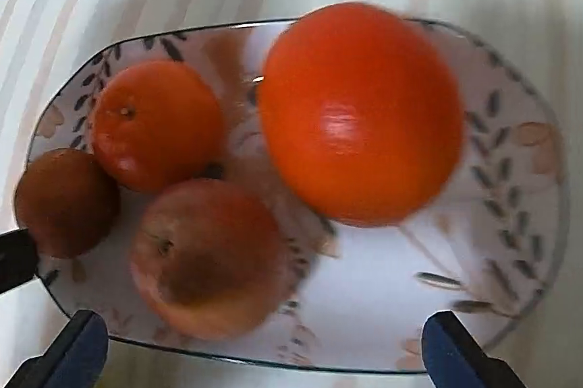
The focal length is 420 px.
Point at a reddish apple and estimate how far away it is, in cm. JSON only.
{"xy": [210, 256], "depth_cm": 14.1}
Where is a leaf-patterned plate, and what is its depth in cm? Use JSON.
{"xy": [401, 328], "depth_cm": 17.0}
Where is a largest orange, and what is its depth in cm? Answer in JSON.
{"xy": [361, 114], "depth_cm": 12.5}
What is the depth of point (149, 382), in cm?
21.0
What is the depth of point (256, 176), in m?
0.203
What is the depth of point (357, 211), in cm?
14.3
